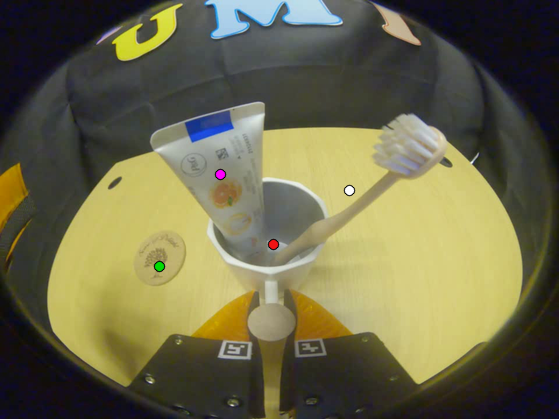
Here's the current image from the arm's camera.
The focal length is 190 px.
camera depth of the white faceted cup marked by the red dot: 0.19 metres.
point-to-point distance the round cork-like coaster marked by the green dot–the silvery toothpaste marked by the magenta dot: 0.21 metres.
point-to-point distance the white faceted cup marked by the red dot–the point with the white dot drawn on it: 0.14 metres.
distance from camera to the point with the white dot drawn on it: 0.26 metres.
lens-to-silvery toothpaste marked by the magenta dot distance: 0.08 metres.
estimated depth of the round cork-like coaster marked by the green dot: 0.20 metres.
